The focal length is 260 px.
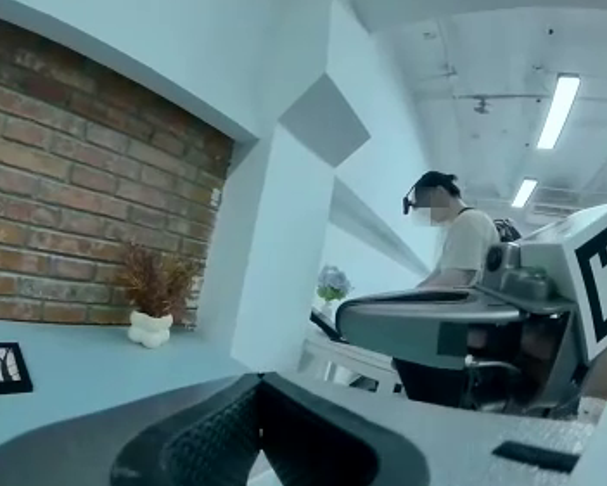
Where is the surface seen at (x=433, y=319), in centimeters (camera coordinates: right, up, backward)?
(7.1, -4.0, -13.5)

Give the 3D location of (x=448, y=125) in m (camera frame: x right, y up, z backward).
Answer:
(1.765, 1.383, -2.879)

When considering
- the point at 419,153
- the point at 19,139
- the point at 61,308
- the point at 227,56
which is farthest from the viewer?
the point at 419,153

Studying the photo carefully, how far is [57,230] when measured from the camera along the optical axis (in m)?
0.46

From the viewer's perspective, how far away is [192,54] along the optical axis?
57.4 centimetres

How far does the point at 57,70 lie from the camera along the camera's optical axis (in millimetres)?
390

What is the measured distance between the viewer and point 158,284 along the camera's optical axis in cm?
53.5

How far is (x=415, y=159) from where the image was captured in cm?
265.2

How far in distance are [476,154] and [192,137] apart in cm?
386.4

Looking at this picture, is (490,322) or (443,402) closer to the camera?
(490,322)

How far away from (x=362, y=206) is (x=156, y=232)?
1.23 metres

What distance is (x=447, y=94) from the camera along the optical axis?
2419 mm

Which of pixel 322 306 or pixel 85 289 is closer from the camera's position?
pixel 85 289

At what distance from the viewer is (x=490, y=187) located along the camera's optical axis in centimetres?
405.6

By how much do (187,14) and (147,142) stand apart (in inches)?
15.14

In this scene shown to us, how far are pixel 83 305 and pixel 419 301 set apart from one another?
73.2cm

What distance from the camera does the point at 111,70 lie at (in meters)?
0.50

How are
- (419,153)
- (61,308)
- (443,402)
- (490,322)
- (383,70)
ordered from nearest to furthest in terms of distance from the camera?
(490,322) → (443,402) → (61,308) → (383,70) → (419,153)

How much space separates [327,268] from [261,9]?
1156 millimetres

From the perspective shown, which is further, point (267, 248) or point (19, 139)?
point (267, 248)

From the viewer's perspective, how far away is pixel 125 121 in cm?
56.4

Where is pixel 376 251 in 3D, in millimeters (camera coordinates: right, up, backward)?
(642, -75, -2318)

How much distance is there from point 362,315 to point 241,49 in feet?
2.93
